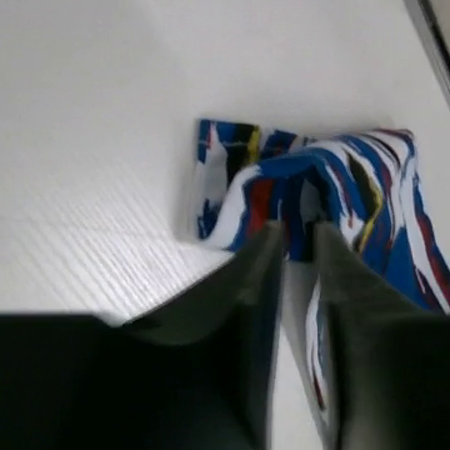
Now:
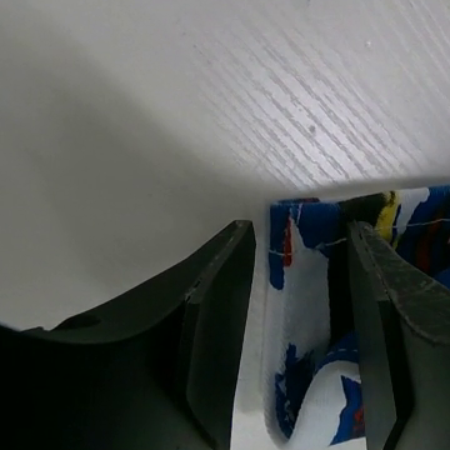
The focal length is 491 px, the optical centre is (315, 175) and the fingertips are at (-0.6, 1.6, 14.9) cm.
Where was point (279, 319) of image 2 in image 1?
[201, 182]
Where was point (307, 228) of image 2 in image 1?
[219, 131]
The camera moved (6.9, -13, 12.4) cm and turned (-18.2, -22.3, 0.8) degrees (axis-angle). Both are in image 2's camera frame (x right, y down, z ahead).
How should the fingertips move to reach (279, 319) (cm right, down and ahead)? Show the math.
In image 1: (201, 182)
Lens distortion: small
Without the rotation = (201, 182) rotated by (18.2, 22.3, -0.8) degrees = (395, 21)
Parallax in y = 21 - 319 = -298 px
Pixels from centre = 21 - 175 = -154 px
Depth = (focal length × move down - pixels from centre × move ahead) / parallax = (491 × (-13) - (-154) × 12.4) / (-298) = (-6383 - (-1909.6)) / (-298) = -4473.4 / (-298) = 15.0 cm
Right of the camera = (x - centre x) × depth / focal length = (279 - 315) × 15.0 / 491 = -1.1 cm
Down from the camera = (y - centre y) × depth / focal length = (319 - 175) × 15.0 / 491 = 4.4 cm
Offset = (right, down, depth) - fingertips = (-1.1, 4.4, 15.0) - (-0.6, 1.6, 14.9) = (-0.5, 2.8, 0.1) cm
Between the fingers? maybe
